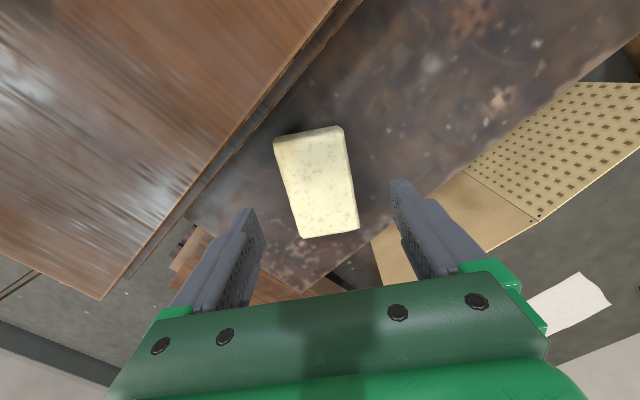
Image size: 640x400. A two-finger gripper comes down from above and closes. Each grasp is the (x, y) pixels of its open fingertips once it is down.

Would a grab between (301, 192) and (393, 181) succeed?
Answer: No

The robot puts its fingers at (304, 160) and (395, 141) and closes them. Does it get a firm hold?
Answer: No

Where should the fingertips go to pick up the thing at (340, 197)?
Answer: [[278, 188], [362, 171]]

